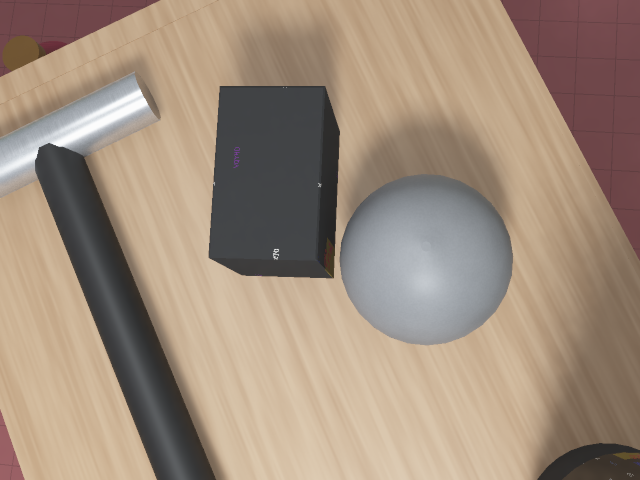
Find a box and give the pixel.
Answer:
[275, 182]

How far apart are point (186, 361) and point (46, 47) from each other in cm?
36.3

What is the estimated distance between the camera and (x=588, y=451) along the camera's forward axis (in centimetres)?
34.2

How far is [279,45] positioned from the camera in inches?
16.13

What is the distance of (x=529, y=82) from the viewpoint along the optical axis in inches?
15.38

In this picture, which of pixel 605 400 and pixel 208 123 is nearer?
pixel 605 400

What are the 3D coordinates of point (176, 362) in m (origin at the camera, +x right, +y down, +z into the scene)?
(-0.071, 0.060, 0.390)

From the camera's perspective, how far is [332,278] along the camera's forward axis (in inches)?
15.23

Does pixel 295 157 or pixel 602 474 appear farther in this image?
pixel 295 157

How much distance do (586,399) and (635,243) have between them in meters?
0.372

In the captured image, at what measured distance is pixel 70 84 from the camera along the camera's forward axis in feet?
1.379

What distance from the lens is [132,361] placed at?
36.6 centimetres

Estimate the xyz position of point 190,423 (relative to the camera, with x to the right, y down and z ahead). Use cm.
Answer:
(-6.1, 8.6, 36.9)

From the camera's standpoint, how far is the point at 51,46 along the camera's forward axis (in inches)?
25.34

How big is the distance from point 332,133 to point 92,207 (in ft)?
0.404

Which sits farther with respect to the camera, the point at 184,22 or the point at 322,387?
the point at 184,22

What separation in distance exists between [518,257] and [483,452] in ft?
0.305

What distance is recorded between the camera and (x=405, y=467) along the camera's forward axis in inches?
14.51
